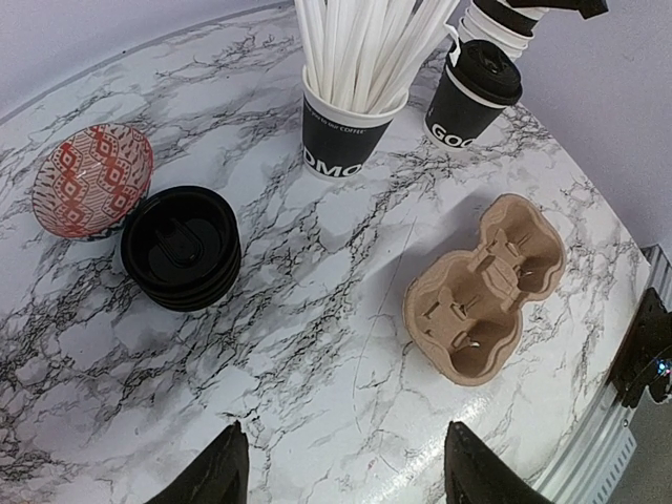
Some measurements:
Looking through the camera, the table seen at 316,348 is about 28.4 cm away.
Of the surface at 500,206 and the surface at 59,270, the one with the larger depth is the surface at 500,206.
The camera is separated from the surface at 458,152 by 40.6 cm.
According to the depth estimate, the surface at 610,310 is 37.2 cm from the camera.
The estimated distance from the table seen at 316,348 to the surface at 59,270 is 25.0 cm.
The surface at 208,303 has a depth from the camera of 25.6 cm.
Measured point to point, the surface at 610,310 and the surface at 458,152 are 29.1 cm apart.
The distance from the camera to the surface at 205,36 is 40.5 cm.
